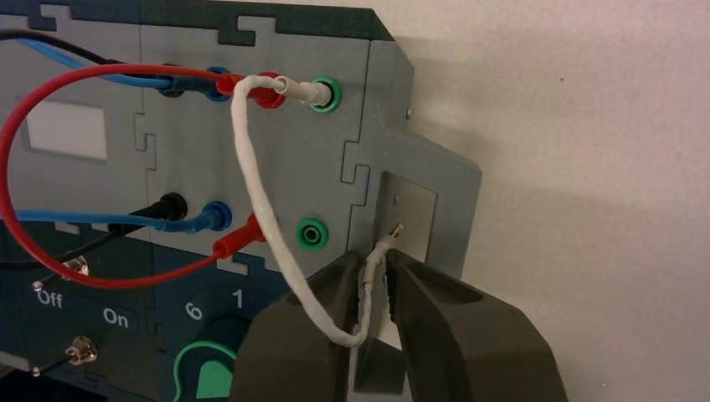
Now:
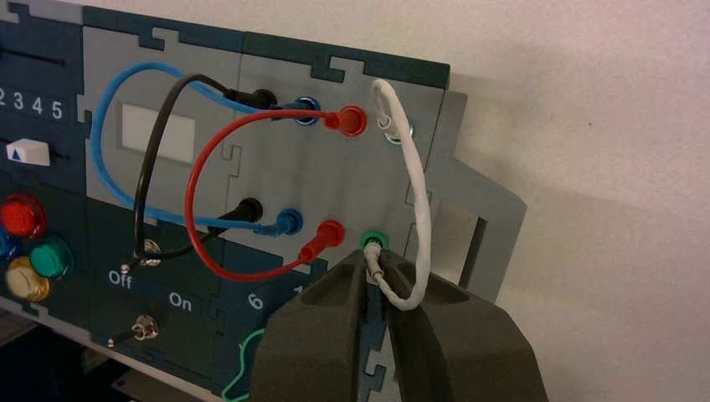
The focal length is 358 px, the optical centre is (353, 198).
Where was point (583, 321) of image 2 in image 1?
[576, 304]
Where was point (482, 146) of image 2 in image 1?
[444, 117]
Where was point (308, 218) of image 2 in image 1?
[236, 210]
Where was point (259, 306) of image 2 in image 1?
[198, 316]
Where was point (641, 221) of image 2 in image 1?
[630, 185]
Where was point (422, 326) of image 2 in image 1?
on the gripper
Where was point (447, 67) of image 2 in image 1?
[369, 12]
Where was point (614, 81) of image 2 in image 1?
[584, 27]
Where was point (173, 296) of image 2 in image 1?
[107, 312]
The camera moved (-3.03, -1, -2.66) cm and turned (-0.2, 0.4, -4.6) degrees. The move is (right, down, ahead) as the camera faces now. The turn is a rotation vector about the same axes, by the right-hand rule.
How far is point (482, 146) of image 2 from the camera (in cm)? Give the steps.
Same point in image 1: (444, 117)
Lens distortion: small
Corrected for the turn = (444, 117) rotated by (0.2, -0.4, 4.6) degrees = (448, 123)
Parallax in x = 448 - 482 = -34 px
Pixels from centre = 448 - 353 = 95 px
Depth = (focal length · move right - pixels from centre · move ahead) / parallax = (358 · (-3.03) - 95 · (-2.66)) / (-34) = (-1084.74 - (-252.7)) / (-34) = -832.04 / (-34) = 24.5 cm
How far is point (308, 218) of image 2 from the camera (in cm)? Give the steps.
Same point in image 1: (236, 210)
Lens distortion: small
Corrected for the turn = (236, 210) rotated by (0.2, -0.4, 4.6) degrees = (233, 199)
Parallax in x = 233 - 308 = -75 px
Pixels from centre = 233 - 353 = -120 px
Depth = (focal length · move right - pixels from centre · move ahead) / parallax = (358 · (-3.03) - (-120) · (-2.66)) / (-75) = (-1084.74 - 319.2) / (-75) = -1403.94 / (-75) = 18.7 cm
